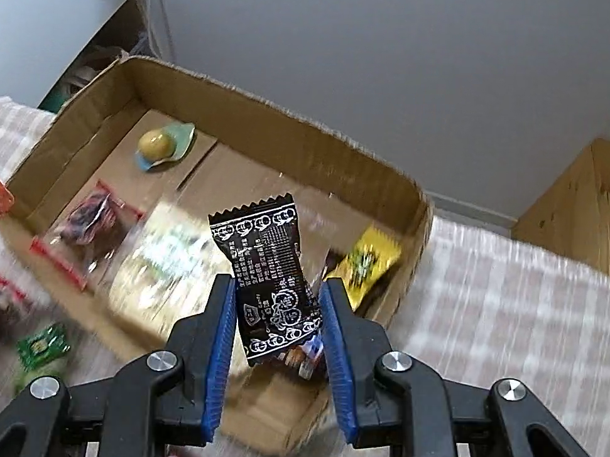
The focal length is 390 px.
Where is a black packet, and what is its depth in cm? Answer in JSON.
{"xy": [259, 236], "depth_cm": 12.0}
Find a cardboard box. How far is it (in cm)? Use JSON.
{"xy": [252, 151], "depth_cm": 28.4}
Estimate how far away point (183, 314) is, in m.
0.201
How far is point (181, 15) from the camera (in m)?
0.727
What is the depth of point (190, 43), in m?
0.798
